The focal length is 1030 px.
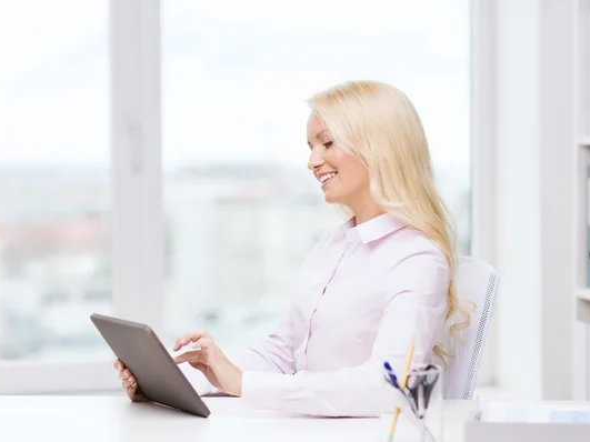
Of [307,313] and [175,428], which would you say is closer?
[175,428]

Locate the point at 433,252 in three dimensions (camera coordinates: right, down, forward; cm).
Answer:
(28, 6, 205)

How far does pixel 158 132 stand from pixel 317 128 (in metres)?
1.40

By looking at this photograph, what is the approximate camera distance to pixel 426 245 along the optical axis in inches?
81.0

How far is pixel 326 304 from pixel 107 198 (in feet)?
5.12

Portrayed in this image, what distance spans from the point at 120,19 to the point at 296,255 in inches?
40.5

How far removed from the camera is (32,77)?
11.4 ft

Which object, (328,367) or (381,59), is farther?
(381,59)

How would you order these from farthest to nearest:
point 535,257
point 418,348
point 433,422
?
point 535,257
point 418,348
point 433,422

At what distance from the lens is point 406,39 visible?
371 centimetres

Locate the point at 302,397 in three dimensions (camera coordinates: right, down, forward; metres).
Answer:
(0.01, 0.31, 1.83)

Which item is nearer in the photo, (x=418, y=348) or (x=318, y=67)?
(x=418, y=348)

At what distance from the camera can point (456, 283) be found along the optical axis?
213cm

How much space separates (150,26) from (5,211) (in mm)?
796

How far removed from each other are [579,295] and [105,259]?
1.58 meters

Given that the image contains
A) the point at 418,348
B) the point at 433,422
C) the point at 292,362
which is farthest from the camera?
the point at 292,362

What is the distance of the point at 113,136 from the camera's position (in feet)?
11.4

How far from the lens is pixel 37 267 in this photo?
3.50 metres

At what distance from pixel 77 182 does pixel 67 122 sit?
0.67ft

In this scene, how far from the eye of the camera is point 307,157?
3.68 metres

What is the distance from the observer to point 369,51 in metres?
3.70

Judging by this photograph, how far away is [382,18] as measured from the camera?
3701 mm

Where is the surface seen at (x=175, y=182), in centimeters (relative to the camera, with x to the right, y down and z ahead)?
(-42, -13, 357)
